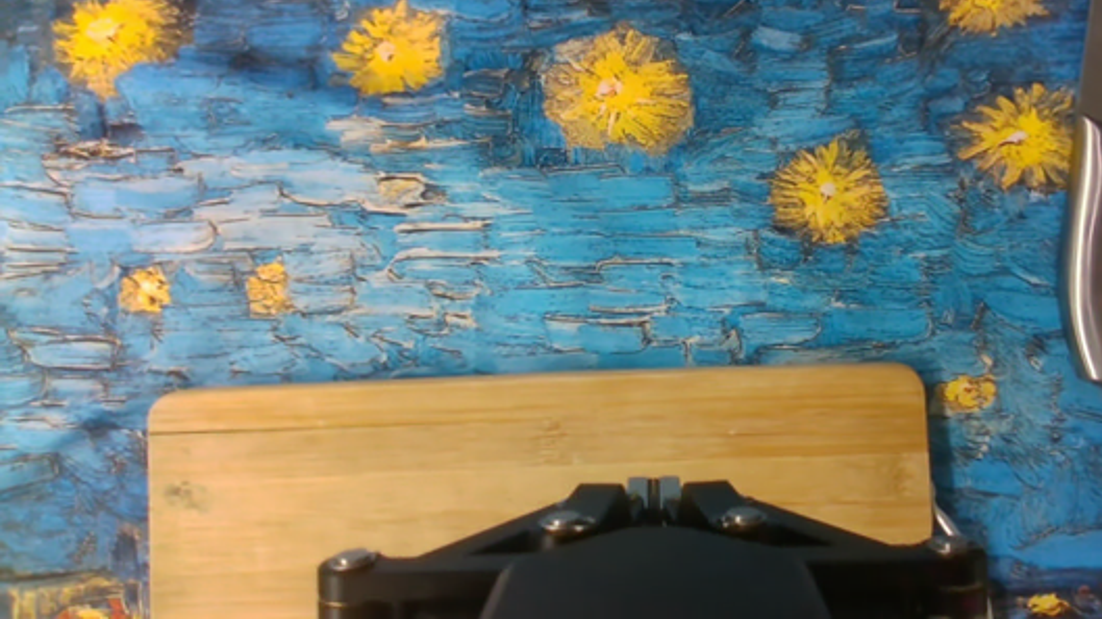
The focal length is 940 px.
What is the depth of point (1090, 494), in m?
0.426
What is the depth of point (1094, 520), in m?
0.425
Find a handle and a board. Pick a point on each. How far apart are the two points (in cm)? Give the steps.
Handle: pixel (1098, 267), depth ≈ 41.8 cm
Board: pixel (303, 472), depth ≈ 40.6 cm
Difference in the image plane ≈ 35.8 cm
Depth difference = 41.8 - 40.6 = 1.2 cm
Straight-line distance = sqrt(difference in the image plane^2 + depth difference^2) = sqrt(35.8^2 + 1.2^2) = 35.8 cm
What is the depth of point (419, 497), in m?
0.406
